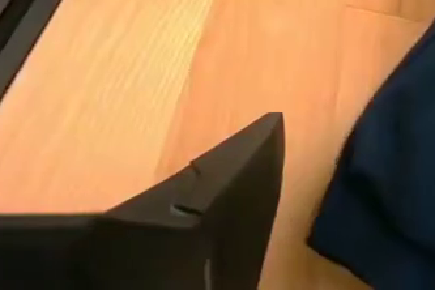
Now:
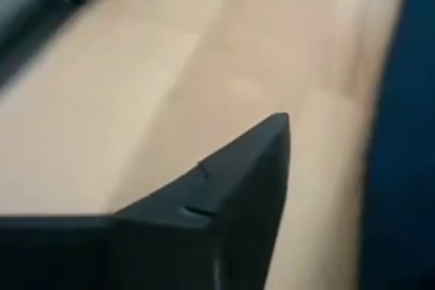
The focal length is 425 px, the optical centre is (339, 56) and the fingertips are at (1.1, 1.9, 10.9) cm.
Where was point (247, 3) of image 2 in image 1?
out of view
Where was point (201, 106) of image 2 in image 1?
[236, 51]
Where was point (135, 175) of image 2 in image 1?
[180, 140]
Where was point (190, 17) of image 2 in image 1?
out of view
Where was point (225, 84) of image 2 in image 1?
[258, 22]
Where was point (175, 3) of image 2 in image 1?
out of view
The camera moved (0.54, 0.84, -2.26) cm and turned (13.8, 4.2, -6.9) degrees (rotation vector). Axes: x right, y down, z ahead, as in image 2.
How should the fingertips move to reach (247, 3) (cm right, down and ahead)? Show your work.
In image 1: out of view, so can't triangulate
Estimated depth ≈ 20.4 cm
Right of the camera = (x − centre x) × depth ÷ focal length = (247 − 339) × 20.4 ÷ 425 = -4.4 cm
Down from the camera = (y − centre y) × depth ÷ focal length = (3 − 56) × 20.4 ÷ 425 = -2.5 cm
From the fingertips = (right, down, depth) − fingertips = (-4.4, -2.5, 20.4) − (1.1, 1.9, 10.9) = (-5.5, -4.4, 9.5) cm
If I closed now, would that point be between the fingertips? no
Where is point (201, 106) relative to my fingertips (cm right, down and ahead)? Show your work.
In image 1: (236, 51)
Lens distortion: small
Corrected for the turn = (236, 51) rotated by (-13.8, -4.2, 6.9) degrees = (195, 141)
Disparity in y = 141 − 106 = 35 px
Pixels from centre = 141 − 56 = 85 px
Depth = (focal length × move down − pixels from centre × move ahead) ÷ disparity = (425 × 0.84 − 85 × (-2.26)) ÷ 35 = (357 − (-192.1)) ÷ 35 = 549.1 ÷ 35 = 15.7 cm
Right of the camera = (x − centre x) × depth ÷ focal length = (201 − 339) × 15.7 ÷ 425 = -5.1 cm
Down from the camera = (y − centre y) × depth ÷ focal length = (106 − 56) × 15.7 ÷ 425 = 1.8 cm
From the fingertips = (right, down, depth) − fingertips = (-5.1, 1.8, 15.7) − (1.1, 1.9, 10.9) = (-6.2, -0.1, 4.8) cm
If I closed now, would that point be between the fingertips? no
